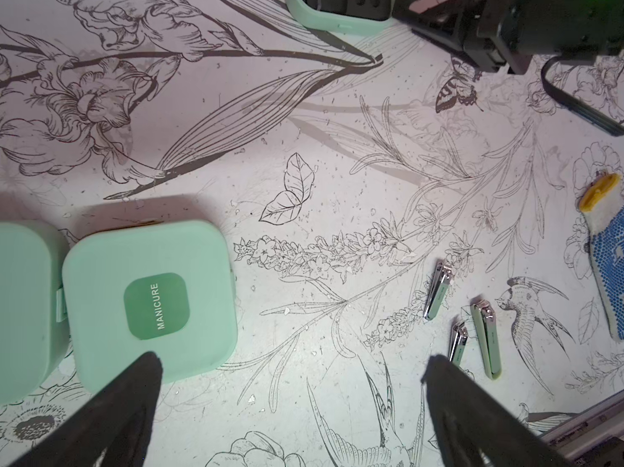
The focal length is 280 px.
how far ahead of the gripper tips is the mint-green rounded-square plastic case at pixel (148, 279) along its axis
9.4cm

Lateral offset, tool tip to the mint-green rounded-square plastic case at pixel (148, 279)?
Left: 10.3cm

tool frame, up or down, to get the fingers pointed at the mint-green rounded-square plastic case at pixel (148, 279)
Down

